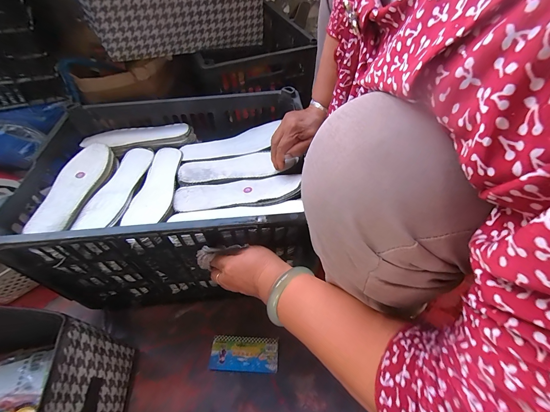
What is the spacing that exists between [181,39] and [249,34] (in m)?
0.18

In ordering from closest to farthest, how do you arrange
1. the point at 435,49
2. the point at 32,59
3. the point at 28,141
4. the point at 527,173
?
the point at 527,173, the point at 435,49, the point at 32,59, the point at 28,141

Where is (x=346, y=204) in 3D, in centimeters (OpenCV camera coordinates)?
(4.2, -0.1, 14.8)

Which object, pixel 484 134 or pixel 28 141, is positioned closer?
pixel 484 134

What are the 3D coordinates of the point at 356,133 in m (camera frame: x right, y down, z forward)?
(0.047, -0.043, 0.149)

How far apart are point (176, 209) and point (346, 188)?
363 millimetres

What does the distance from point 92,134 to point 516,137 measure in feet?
2.31

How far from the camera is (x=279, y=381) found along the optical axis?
461 millimetres

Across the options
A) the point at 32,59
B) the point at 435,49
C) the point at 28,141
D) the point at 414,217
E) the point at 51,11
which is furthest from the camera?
the point at 51,11

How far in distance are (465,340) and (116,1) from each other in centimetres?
79.7

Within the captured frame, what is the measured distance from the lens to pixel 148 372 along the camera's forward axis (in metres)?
0.47

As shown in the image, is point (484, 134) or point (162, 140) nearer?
point (484, 134)

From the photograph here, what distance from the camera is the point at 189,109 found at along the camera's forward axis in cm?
56.3

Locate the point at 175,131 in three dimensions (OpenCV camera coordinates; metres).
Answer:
(-0.220, -0.166, 0.566)

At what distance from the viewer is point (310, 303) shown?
0.879 feet

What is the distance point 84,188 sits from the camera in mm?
455

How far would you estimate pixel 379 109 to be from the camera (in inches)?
5.82

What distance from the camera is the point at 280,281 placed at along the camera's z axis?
0.30 metres

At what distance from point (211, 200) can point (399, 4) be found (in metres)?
0.37

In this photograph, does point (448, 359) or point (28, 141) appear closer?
point (448, 359)

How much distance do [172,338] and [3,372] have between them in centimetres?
26.7

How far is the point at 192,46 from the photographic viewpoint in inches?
26.48

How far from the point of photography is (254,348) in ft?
1.61
